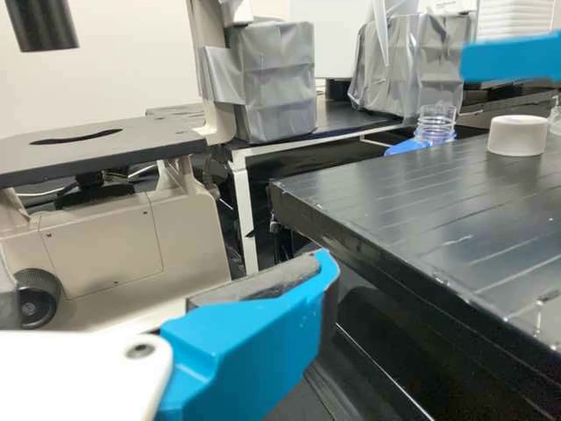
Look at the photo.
Of pixel (505, 210) and pixel (95, 260), which has the smaller depth?
A: pixel (505, 210)
B: pixel (95, 260)
Answer: A
Looking at this photo, what's the depth of pixel (462, 302)?
A: 14.3 centimetres
B: 9.8 centimetres
Answer: A
How far is pixel (95, 260) to pixel (54, 49)?
A: 18.3 centimetres
B: 37.7 centimetres
C: 8.8 centimetres
Answer: A
